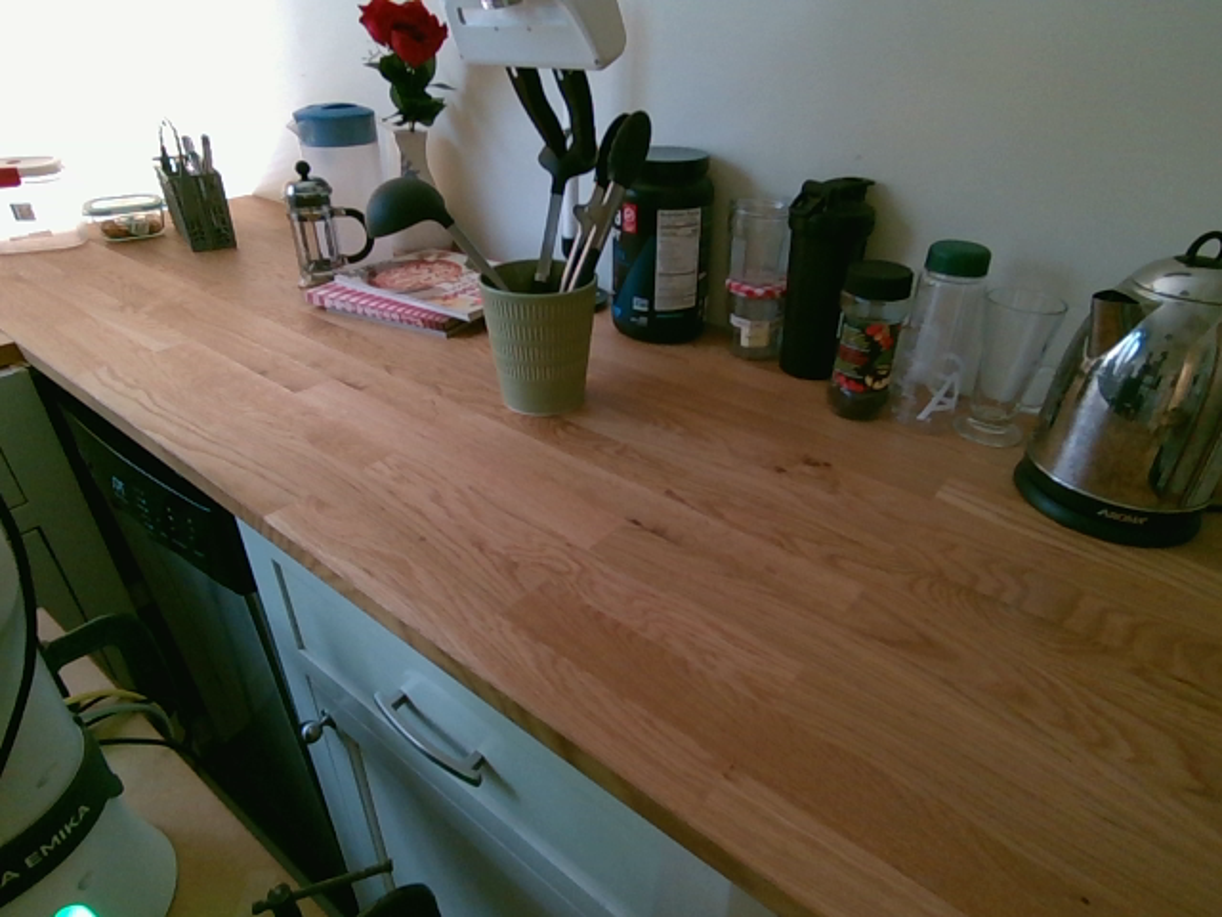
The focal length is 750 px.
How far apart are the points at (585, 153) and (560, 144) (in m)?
0.034
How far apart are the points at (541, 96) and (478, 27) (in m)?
0.080
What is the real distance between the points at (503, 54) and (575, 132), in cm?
9.4
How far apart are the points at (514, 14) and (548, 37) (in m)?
0.042
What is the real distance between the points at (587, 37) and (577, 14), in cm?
1.8
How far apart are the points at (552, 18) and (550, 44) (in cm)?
2.3
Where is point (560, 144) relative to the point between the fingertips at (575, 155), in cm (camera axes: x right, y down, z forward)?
-1.5, -1.0, -0.4
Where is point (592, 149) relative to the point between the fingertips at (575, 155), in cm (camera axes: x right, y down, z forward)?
1.8, -0.1, -1.3
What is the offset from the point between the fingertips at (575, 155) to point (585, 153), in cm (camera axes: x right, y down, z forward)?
1.0, 0.6, -1.9
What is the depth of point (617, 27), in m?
0.620
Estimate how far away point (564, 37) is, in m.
0.629
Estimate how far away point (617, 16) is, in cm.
61.7
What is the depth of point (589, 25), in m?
0.601
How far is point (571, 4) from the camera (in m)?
0.590
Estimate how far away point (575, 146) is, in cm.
73.5
